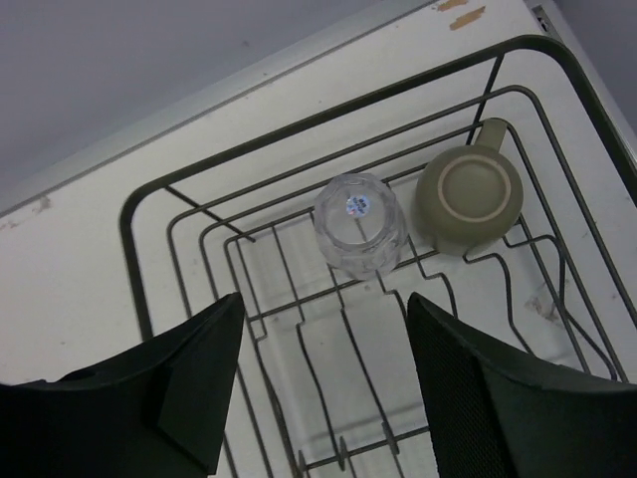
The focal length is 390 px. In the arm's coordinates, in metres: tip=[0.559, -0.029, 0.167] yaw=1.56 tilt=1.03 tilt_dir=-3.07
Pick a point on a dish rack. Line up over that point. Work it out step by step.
Dish rack: at (535, 251)
Where the gripper would land: (353, 297)
Gap right in the image ≈ 0.136 m
Gap up in the image ≈ 0.033 m
Image right, in the arm's axes = (cos(yaw), sin(yaw)) = (cos(1.56), sin(1.56)) = (0.011, 1.000)
Image up, in the arm's axes = (-sin(yaw), cos(yaw)) = (-1.000, 0.011)
Move = gap right · image right + gap up · image up = 0.136 · (0.011, 1.000) + 0.033 · (-1.000, 0.011) = (-0.032, 0.136) m
Target = tip + move = (0.559, -0.029) + (-0.032, 0.136) = (0.527, 0.107) m
Length of the move = √((-0.032)² + 0.136²) = 0.140 m
Lined up before moving (within 0.02 m)? 0.140 ≥ 0.02, so no
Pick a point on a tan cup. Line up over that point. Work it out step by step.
Tan cup: at (470, 194)
Where the gripper would land: (353, 297)
Gap right in the image ≈ 0.073 m
Gap up in the image ≈ 0.057 m
Image right, in the arm's axes = (cos(yaw), sin(yaw)) = (cos(1.56), sin(1.56)) = (0.011, 1.000)
Image up, in the arm's axes = (-sin(yaw), cos(yaw)) = (-1.000, 0.011)
Move = gap right · image right + gap up · image up = 0.073 · (0.011, 1.000) + 0.057 · (-1.000, 0.011) = (-0.056, 0.074) m
Target = tip + move = (0.559, -0.029) + (-0.056, 0.074) = (0.503, 0.045) m
Length of the move = √((-0.056)² + 0.074²) = 0.093 m
Lined up before moving (within 0.02 m)? 0.093 ≥ 0.02, so no
